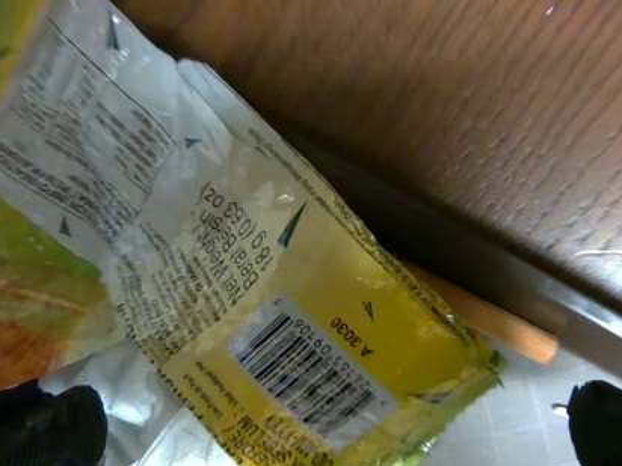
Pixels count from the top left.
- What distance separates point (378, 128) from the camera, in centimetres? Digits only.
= 11.6
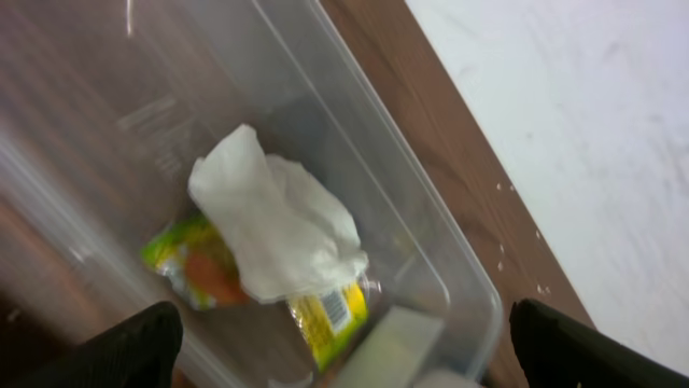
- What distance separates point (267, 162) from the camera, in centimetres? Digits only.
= 21.1
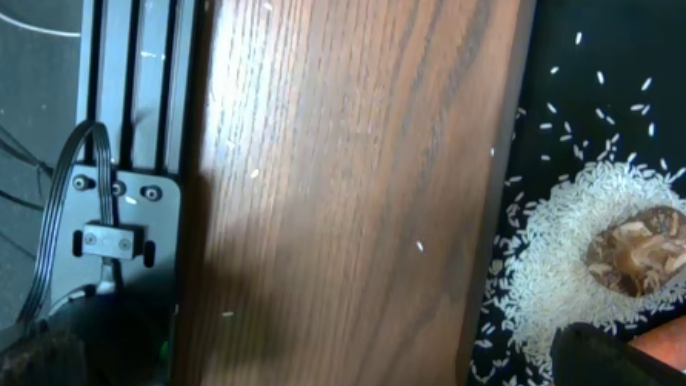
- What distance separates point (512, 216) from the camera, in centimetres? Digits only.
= 30.0
